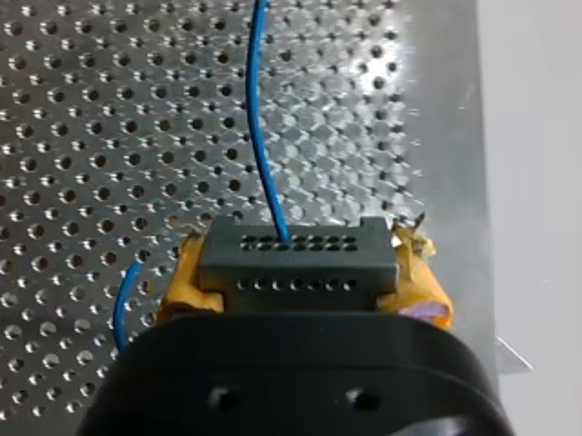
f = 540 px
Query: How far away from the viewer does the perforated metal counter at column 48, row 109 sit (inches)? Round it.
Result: 13 inches.
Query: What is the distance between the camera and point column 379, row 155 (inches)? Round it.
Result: 14 inches.
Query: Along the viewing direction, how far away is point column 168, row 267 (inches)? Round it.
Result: 14 inches.
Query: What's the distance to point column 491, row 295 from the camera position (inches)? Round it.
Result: 15 inches.
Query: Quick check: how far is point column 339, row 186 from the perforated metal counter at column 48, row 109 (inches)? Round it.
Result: 7 inches.
